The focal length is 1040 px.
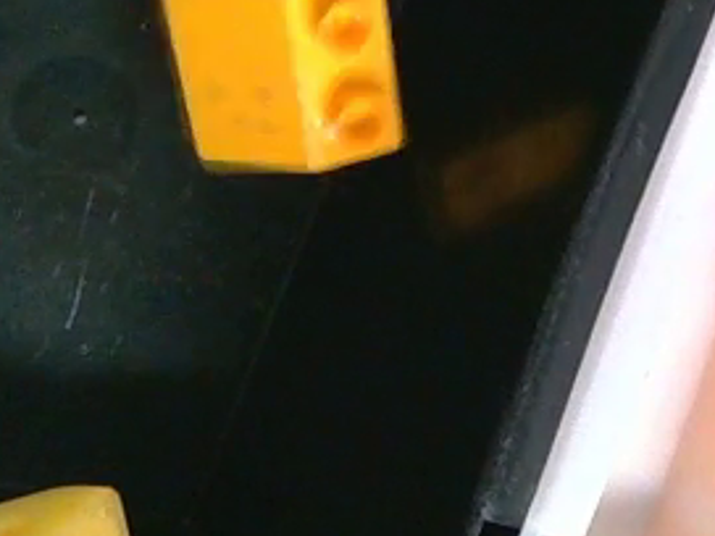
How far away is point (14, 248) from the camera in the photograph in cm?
18.3

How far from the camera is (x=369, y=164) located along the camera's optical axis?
19.3 centimetres

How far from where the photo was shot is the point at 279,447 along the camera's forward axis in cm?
18.8

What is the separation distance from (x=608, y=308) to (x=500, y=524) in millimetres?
33

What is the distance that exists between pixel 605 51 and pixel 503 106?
0.074 feet

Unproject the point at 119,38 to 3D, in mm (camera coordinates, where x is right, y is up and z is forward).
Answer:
(-41, 41, 184)

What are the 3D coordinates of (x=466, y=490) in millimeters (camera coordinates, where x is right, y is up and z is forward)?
(15, -30, 144)

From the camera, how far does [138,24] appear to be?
7.27 inches

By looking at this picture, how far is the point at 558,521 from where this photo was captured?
14.8 cm

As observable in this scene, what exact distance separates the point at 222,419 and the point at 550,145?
90 millimetres

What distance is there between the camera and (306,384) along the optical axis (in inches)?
7.37

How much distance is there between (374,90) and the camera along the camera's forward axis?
0.17 meters

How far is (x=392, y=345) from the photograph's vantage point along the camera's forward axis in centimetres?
16.8

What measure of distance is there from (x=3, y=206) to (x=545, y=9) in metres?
0.10

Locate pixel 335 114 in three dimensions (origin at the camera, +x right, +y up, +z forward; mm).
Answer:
(-3, 25, 165)

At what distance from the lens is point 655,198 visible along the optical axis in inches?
5.71

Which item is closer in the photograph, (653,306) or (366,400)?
(653,306)

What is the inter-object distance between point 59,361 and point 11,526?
106 mm

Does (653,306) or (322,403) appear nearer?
(653,306)
